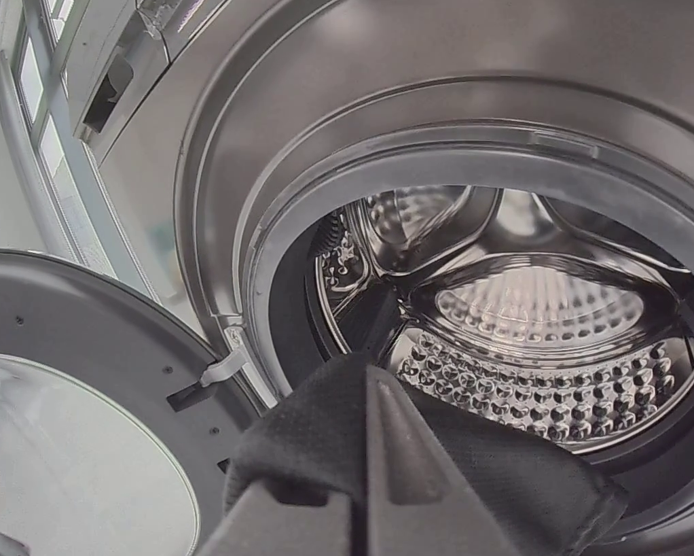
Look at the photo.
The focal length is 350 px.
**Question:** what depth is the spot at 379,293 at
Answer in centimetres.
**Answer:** approx. 54.3 cm

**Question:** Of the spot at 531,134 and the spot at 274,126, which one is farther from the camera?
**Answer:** the spot at 274,126

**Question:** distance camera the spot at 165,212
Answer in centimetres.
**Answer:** approx. 25.9 cm

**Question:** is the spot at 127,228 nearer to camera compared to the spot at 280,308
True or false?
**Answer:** false

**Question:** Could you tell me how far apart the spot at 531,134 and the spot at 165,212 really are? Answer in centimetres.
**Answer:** approx. 26.0 cm

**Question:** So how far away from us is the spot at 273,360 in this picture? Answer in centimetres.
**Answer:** approx. 27.8 cm

